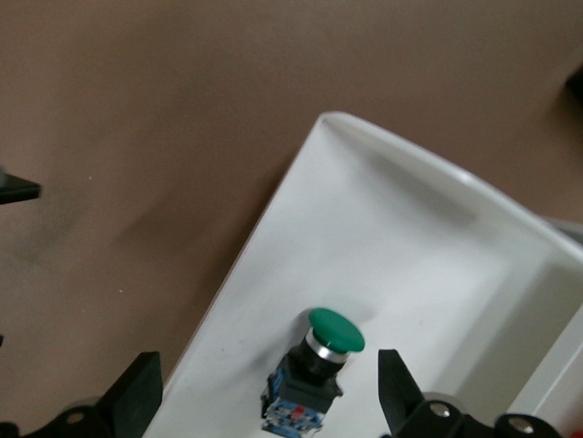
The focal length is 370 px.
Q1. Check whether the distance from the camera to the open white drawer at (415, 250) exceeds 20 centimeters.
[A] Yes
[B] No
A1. [A] Yes

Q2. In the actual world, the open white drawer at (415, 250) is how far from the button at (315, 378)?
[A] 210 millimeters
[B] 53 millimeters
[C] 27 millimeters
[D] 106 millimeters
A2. [D] 106 millimeters

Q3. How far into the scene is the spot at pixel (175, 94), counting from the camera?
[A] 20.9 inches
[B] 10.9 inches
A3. [B] 10.9 inches

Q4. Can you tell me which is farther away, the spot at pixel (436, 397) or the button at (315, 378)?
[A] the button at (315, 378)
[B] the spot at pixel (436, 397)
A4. [B] the spot at pixel (436, 397)

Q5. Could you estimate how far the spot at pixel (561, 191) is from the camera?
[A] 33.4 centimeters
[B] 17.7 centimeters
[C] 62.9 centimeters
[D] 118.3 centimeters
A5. [A] 33.4 centimeters

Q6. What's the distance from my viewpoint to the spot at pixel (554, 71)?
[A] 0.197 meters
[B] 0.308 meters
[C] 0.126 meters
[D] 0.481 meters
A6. [B] 0.308 meters

